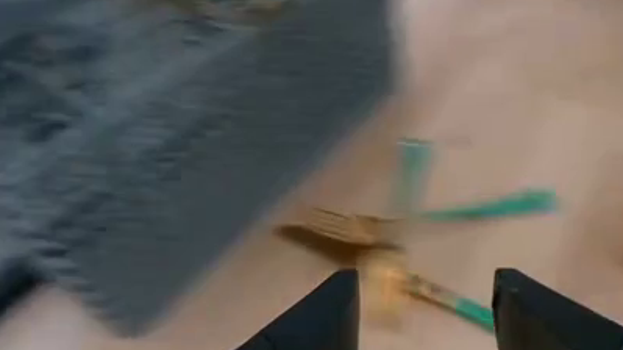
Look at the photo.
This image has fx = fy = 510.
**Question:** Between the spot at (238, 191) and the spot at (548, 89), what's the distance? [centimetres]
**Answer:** About 26.8 cm, straight-line.

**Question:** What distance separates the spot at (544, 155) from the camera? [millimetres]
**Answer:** 351 mm, roughly.

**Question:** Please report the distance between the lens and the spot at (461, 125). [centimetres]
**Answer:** That's 39.5 cm.

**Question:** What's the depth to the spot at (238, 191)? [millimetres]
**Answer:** Estimated at 330 mm.

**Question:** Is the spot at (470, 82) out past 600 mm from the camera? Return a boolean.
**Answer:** false

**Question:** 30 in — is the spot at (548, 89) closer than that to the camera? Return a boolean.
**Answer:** true

